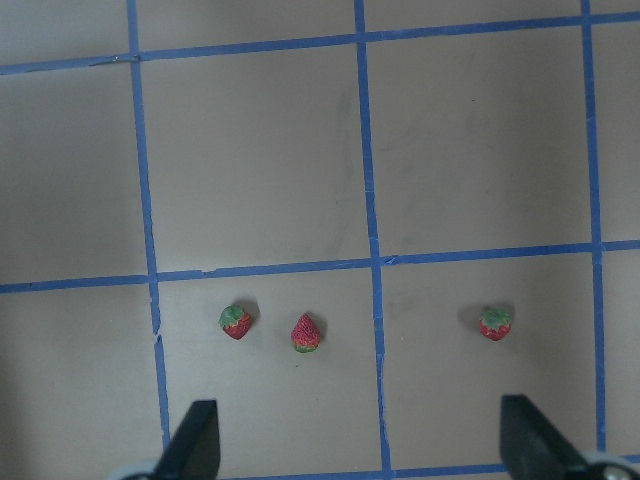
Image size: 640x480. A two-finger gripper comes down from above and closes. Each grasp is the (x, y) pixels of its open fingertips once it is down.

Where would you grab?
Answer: [[476, 341], [505, 300]]

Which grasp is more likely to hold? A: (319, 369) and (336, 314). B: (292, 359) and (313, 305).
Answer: B

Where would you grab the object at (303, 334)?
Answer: [[282, 329], [329, 339]]

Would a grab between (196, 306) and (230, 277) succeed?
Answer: No

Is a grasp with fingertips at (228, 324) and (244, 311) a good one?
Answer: No

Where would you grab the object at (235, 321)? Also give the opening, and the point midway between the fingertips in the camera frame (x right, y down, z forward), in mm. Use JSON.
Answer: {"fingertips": [[220, 333], [254, 305]], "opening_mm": 48, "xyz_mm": [-90, 84, 501]}

